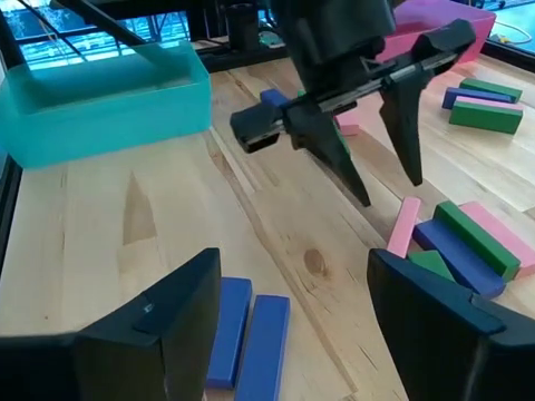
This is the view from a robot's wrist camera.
[INFO] the small green block near [426, 255] fingertip range (mm): 201
[INFO] fingertip approach distance the pink block near [531, 260] (mm): 137
[INFO] the pink block near [531, 260] lateral offset from the jaws (mm): right by 181
[INFO] the purple block near [434, 235] lateral displacement from the jaws (mm): right by 122
[INFO] the purple block near [434, 235] along-axis offset from the gripper tips (mm): 169
